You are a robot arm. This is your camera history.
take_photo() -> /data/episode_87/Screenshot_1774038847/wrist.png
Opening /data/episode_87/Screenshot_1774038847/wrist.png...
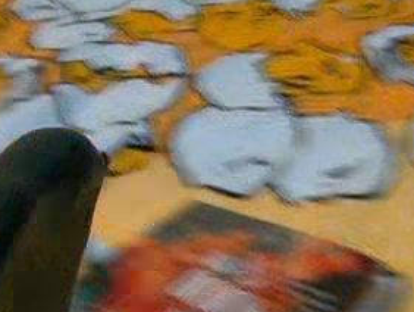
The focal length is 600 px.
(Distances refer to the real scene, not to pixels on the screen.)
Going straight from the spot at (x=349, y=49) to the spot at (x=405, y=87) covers 10.6 cm.
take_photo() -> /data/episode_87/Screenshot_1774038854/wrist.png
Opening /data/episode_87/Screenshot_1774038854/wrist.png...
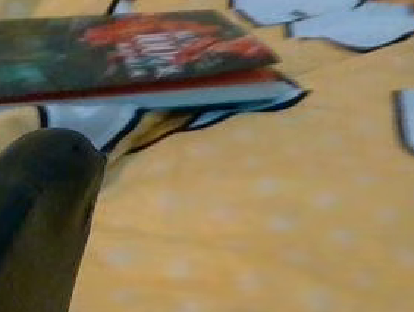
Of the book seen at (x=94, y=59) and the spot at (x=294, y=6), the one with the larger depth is the spot at (x=294, y=6).
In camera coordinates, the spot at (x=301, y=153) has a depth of 32.6 cm.
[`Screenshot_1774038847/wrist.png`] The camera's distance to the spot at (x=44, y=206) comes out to 7.9 cm.
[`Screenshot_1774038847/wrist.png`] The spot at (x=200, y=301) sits 30.5 cm from the camera.
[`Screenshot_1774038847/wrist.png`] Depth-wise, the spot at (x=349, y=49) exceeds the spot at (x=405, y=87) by 8.6 cm.
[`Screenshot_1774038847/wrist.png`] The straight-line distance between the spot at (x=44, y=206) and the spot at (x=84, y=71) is 53.4 cm.
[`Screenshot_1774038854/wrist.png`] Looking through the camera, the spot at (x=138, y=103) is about 33.5 cm away.
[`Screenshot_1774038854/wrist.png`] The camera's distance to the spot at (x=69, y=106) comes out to 31.5 cm.
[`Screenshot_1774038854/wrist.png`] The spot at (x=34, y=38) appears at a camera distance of 39.3 cm.
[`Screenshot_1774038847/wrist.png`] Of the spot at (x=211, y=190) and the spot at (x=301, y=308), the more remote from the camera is the spot at (x=211, y=190).
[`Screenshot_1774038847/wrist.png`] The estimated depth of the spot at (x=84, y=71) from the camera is 59.5 cm.
